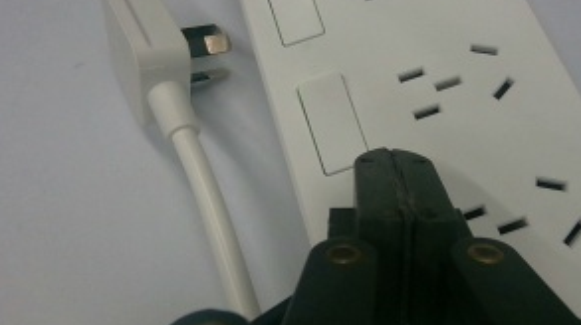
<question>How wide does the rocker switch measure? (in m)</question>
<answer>Best guess: 0.014 m.</answer>
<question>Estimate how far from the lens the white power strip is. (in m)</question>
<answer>Roughly 0.122 m from the viewpoint.</answer>
